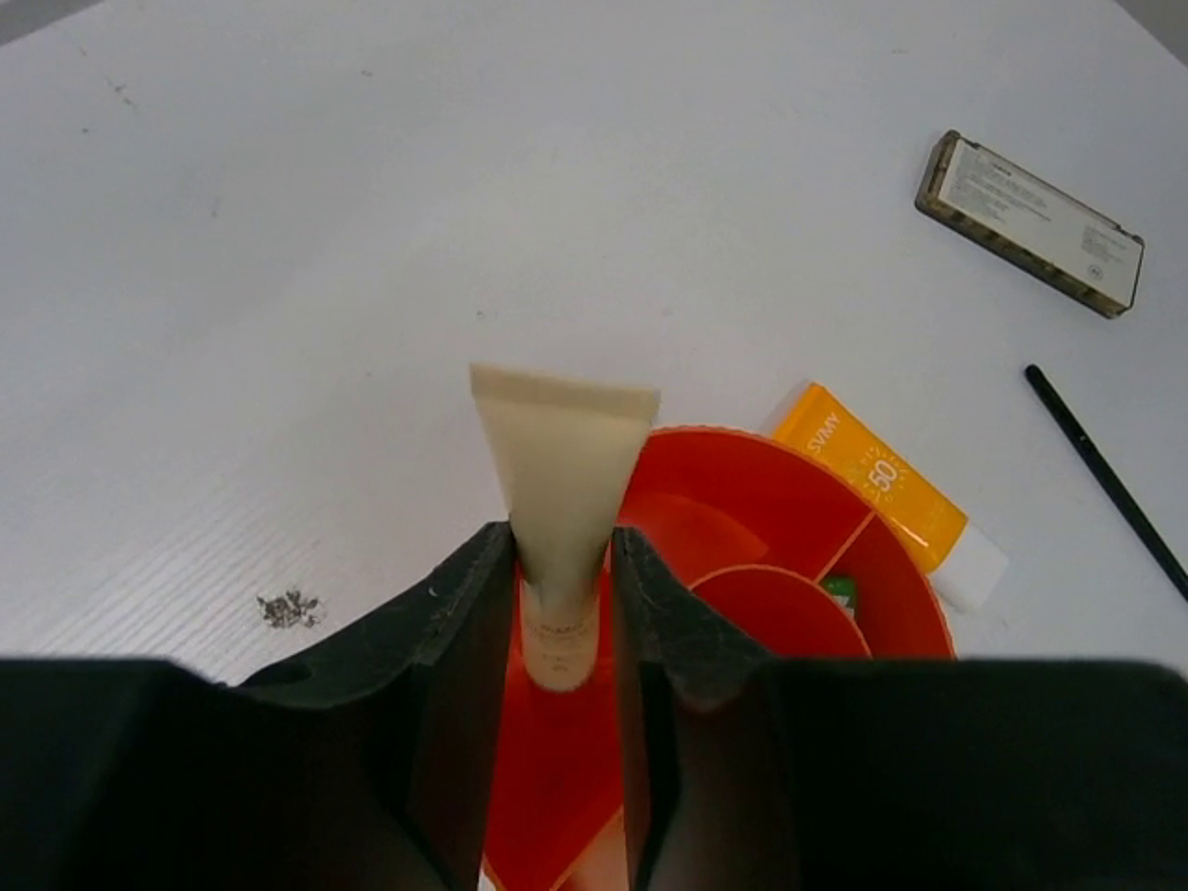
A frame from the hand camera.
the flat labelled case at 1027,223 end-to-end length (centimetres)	13.1
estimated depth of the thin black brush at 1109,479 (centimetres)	35.3
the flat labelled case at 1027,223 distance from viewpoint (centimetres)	38.0
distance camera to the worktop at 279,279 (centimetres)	29.4
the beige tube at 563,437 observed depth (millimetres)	121
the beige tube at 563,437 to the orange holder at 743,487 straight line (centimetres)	13.8
